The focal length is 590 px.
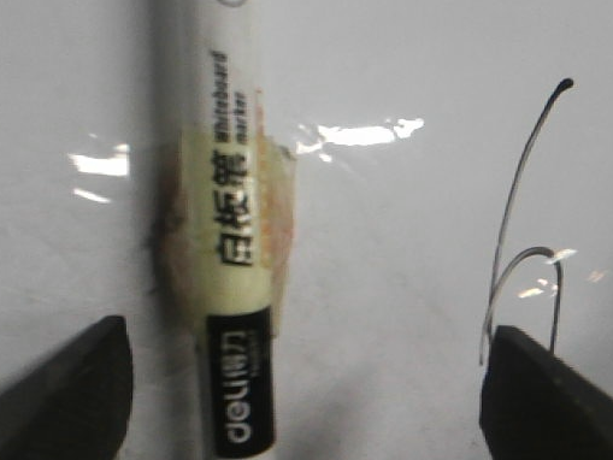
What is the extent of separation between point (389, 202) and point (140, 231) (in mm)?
68

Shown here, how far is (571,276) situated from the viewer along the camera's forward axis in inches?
8.34

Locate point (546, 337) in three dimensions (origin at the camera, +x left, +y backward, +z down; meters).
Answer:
(-0.083, -0.209, 0.037)

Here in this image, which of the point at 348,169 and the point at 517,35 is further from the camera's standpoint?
the point at 517,35

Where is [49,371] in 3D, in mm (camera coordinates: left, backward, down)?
(38, -91, 21)

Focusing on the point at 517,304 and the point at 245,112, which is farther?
the point at 517,304

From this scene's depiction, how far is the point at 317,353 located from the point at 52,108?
87 mm

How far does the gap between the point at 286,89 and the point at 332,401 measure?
84mm

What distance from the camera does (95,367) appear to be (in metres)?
0.096

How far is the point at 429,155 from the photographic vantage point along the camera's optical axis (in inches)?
6.58

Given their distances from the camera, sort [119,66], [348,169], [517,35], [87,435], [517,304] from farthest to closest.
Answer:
[517,304] → [517,35] → [348,169] → [119,66] → [87,435]

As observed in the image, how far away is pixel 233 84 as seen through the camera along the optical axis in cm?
10.3

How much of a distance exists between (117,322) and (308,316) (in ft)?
0.186

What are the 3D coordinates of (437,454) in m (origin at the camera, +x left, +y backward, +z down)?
(-0.040, -0.188, 0.069)

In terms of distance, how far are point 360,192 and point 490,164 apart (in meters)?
0.050

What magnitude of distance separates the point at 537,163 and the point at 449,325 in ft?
0.199

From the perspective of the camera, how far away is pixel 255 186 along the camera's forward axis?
0.108 m

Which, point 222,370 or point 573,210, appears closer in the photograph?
point 222,370

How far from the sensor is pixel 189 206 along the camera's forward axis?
110mm

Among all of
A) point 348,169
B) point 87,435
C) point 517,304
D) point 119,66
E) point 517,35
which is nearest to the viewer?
point 87,435

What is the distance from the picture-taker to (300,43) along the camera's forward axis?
0.140 meters

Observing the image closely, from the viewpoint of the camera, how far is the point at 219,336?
111 mm

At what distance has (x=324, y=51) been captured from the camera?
0.144m
